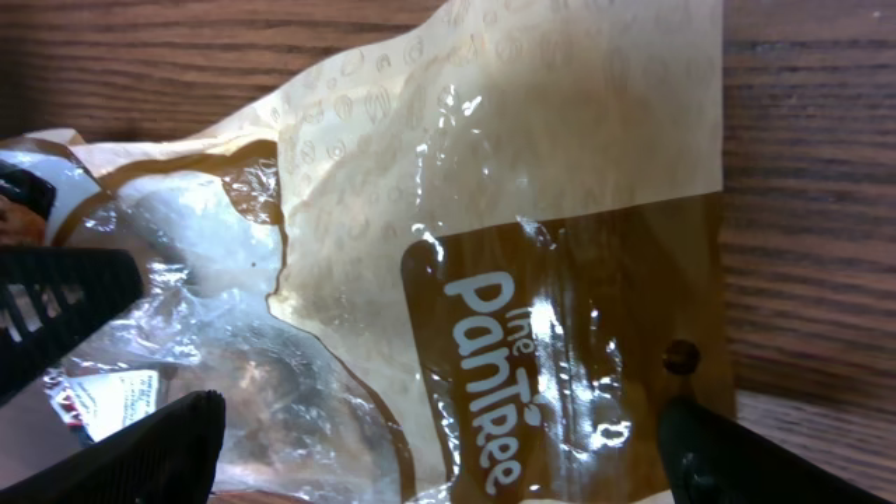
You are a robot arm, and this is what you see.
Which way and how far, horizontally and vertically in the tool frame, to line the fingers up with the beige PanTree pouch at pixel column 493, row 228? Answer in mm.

right by 10 / up by 37

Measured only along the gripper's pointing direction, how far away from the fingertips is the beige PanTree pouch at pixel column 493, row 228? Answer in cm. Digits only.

1.3

